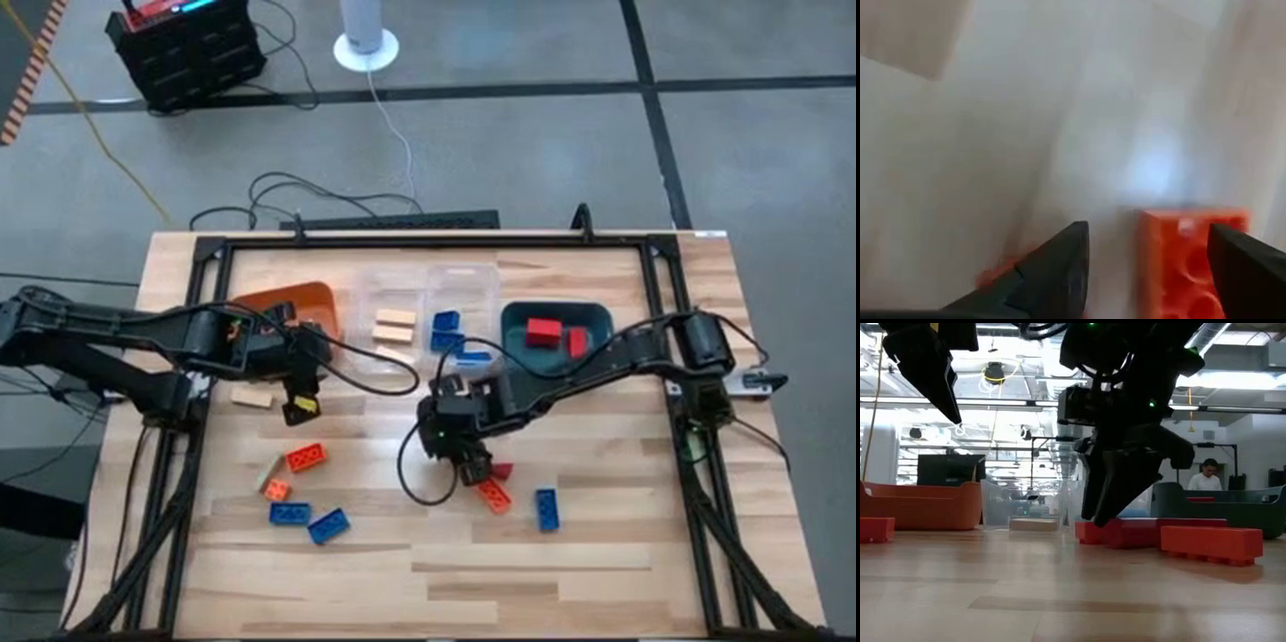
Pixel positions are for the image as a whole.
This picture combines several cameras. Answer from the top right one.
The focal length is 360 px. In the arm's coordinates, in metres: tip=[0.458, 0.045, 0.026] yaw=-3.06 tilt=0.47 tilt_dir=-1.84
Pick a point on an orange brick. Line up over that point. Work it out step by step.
Orange brick: at (1188, 297)
Spot straight below the gripper: (1144, 233)
Offset right in the picture ≈ 0.013 m
Offset up in the picture ≈ -0.020 m
Picture right, in the arm's axes = (cos(yaw), sin(yaw)) = (cos(-3.06), sin(-3.06)) = (-0.997, -0.082)
Picture up, in the arm's axes = (-sin(yaw), cos(yaw)) = (0.082, -0.997)
Move = offset right × picture right + offset up × picture up = 0.013 × (-0.997, -0.082) + (-0.020) × (0.082, -0.997) = (-0.015, 0.019) m
Goal = tip + move = (0.458, 0.045) + (-0.015, 0.019) = (0.443, 0.064) m
Length of the move = √((-0.015)² + 0.019²) = 0.024 m
Lined up already (within 0.02 m)? 0.024 ≥ 0.02, so no
